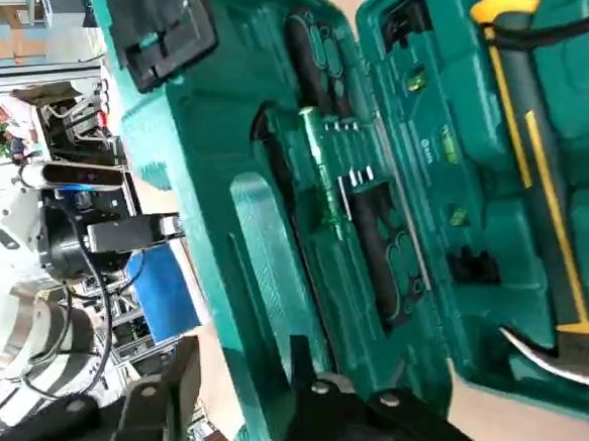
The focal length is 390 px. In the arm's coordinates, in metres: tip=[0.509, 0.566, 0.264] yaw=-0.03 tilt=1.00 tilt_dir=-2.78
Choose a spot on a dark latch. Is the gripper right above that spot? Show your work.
Dark latch: pixel (163, 31)
Where the gripper would land: (310, 318)
Offset right in the picture: about -0.025 m
Offset up in the picture: about 0.116 m
Picture right, in the arm's axes = (cos(yaw), sin(yaw)) = (cos(-0.03), sin(-0.03)) = (1.000, -0.030)
Picture up, in the arm's axes = (-sin(yaw), cos(yaw)) = (0.030, 1.000)
Move = offset right * picture right + offset up * picture up = -0.025 * (1.000, -0.030) + 0.116 * (0.030, 1.000) = (-0.022, 0.117) m
Target = tip + move = (0.509, 0.566) + (-0.022, 0.117) = (0.487, 0.683) m
Length of the move = sqrt((-0.022)^2 + 0.117^2) = 0.119 m
Lined up (within 0.02 m)? 0.119 >= 0.02, so no
